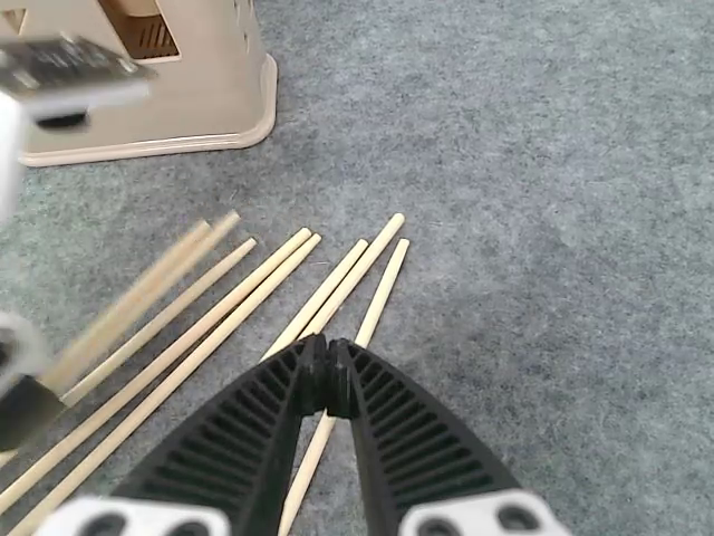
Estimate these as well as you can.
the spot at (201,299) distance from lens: 23 centimetres.
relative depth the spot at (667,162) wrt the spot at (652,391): 4 centimetres.
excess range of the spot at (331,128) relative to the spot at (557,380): 7 centimetres.
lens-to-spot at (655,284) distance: 20 centimetres.
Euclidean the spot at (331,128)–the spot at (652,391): 18 centimetres.
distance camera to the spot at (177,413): 21 centimetres.
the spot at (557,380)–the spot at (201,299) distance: 15 centimetres.
